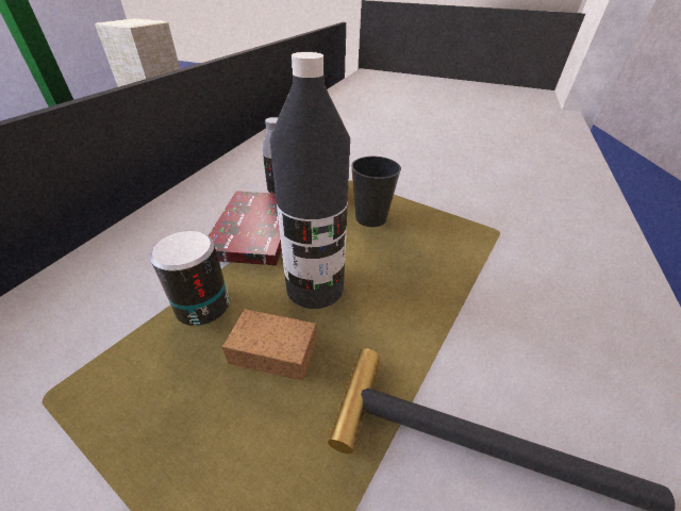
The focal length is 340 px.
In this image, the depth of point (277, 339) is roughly 402 millimetres.
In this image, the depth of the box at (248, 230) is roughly 588 millimetres.
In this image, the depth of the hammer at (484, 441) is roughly 332 millimetres.
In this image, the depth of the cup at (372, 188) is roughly 579 millimetres.
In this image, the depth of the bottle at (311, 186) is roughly 358 millimetres.
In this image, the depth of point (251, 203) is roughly 653 millimetres.
